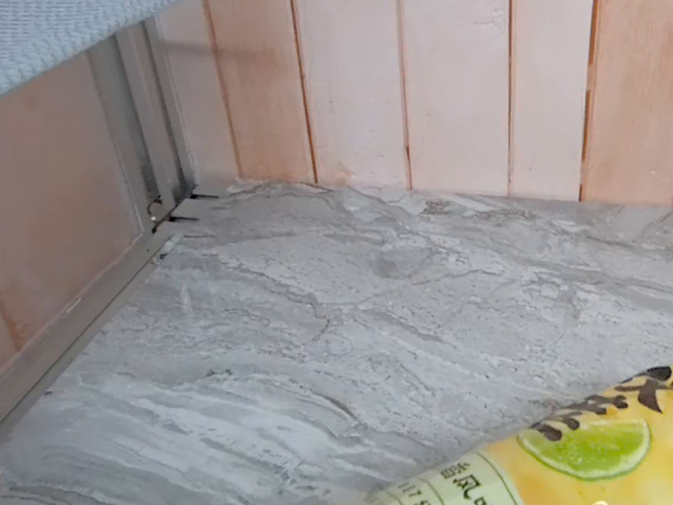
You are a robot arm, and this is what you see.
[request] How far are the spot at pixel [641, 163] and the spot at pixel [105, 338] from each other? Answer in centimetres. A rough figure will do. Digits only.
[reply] 33
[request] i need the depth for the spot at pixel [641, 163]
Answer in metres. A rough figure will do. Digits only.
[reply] 0.44
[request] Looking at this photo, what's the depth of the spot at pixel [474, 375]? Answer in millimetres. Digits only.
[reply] 311
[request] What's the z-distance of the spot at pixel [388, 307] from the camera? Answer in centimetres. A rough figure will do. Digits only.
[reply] 36
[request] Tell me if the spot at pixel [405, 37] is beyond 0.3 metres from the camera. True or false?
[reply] true
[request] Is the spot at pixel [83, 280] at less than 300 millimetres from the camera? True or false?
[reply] false
